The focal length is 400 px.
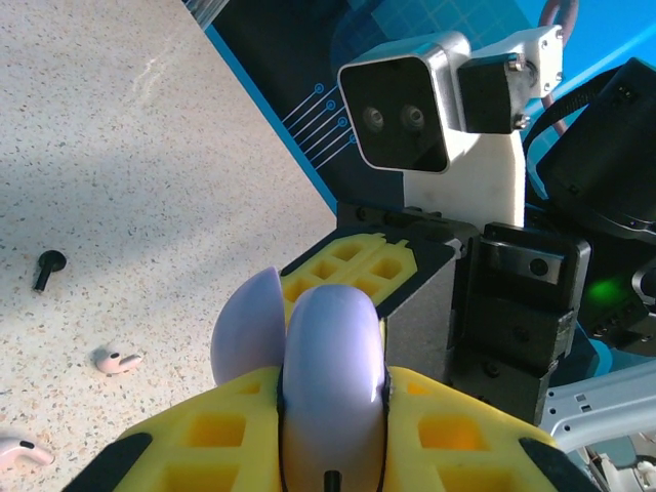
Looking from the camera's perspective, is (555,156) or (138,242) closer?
(555,156)

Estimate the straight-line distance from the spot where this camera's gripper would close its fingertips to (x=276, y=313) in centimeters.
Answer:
2.3

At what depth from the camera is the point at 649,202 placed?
160 millimetres

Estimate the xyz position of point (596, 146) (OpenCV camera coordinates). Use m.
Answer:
(0.111, -0.041, 0.163)

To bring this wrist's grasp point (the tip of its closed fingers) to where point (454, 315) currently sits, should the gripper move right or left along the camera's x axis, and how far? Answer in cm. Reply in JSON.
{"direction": "right", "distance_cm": 4.4}

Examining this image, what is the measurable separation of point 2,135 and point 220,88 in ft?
1.210

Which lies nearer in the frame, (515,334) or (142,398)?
(515,334)

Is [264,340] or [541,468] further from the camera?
[264,340]

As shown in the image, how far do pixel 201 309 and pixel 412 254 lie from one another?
0.943 ft

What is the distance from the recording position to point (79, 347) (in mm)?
273

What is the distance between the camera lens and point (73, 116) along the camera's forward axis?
0.374 meters

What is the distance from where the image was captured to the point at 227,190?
500 millimetres

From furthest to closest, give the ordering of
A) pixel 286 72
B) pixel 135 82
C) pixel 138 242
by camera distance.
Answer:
pixel 286 72
pixel 135 82
pixel 138 242

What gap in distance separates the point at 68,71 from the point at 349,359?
1.516 feet

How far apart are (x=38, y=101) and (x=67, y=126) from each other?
0.029m

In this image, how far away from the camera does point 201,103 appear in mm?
561

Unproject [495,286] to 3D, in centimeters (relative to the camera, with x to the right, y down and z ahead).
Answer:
(6.1, 1.5, 14.5)

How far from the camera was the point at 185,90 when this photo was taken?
54.6 centimetres

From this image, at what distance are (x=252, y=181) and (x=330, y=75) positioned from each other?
0.929 ft

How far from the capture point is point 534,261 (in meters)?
0.133

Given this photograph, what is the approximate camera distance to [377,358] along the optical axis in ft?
0.261

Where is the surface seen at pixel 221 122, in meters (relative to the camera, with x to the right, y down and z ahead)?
(-0.154, -0.179, 0.578)

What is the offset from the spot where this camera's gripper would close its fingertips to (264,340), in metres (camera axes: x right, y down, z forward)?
(-0.016, -0.011, 0.002)

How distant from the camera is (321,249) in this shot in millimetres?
148

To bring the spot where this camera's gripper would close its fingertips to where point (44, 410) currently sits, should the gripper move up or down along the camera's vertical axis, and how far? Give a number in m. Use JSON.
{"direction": "down", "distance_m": 0.066}

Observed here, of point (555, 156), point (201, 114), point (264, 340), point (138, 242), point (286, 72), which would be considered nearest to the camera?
point (264, 340)

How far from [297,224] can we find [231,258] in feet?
0.553
